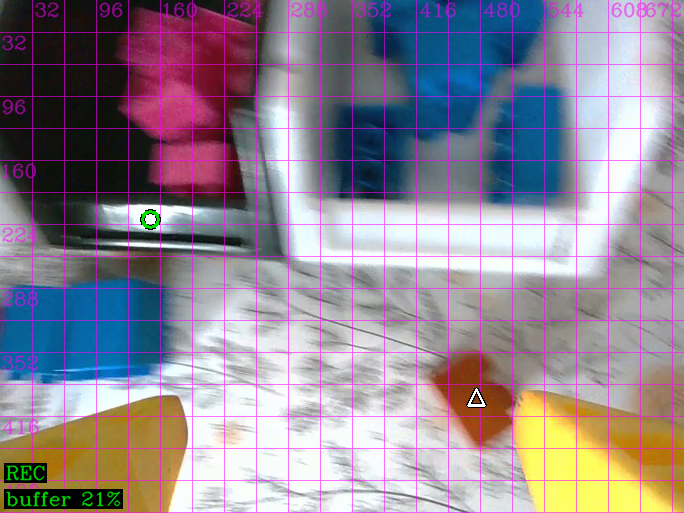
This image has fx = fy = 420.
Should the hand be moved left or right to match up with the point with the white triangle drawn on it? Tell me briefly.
I'd say right.
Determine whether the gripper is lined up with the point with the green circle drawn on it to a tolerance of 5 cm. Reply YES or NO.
NO
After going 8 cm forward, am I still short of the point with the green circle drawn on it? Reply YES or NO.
YES
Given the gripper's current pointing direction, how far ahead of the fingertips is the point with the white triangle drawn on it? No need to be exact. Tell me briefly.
Estimated 7 cm.
